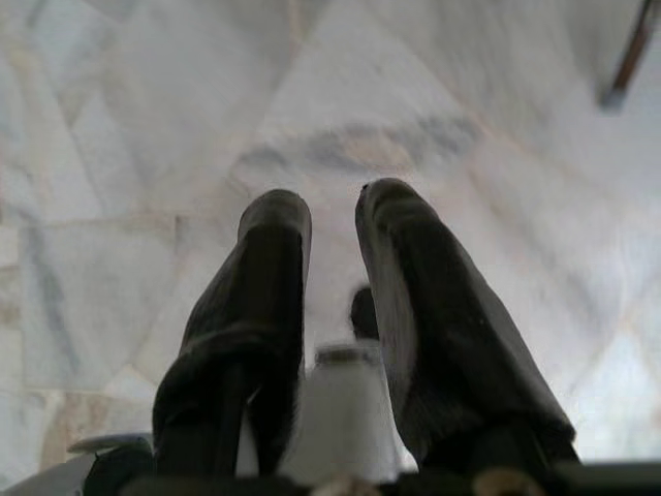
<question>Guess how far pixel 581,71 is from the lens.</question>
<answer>I'd say 0.575 m.</answer>
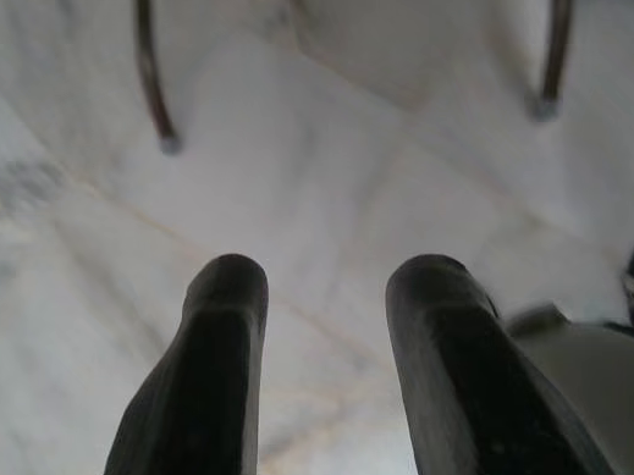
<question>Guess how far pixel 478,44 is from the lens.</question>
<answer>I'd say 0.570 m.</answer>
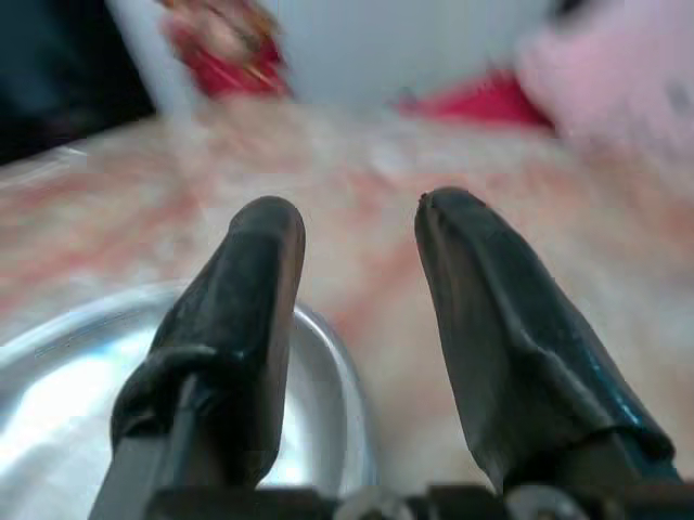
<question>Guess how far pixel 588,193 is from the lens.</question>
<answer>I'd say 0.313 m.</answer>
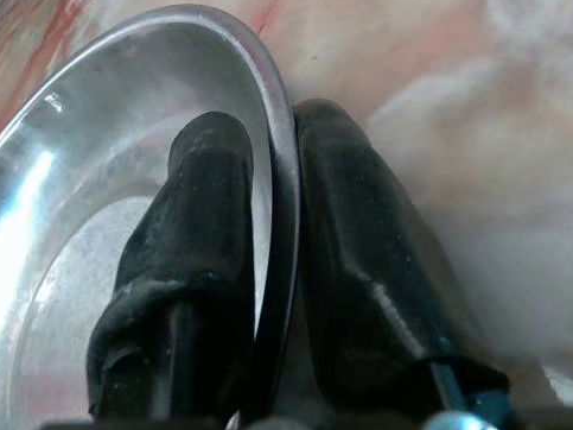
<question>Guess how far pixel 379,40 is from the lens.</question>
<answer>I'd say 0.135 m.</answer>
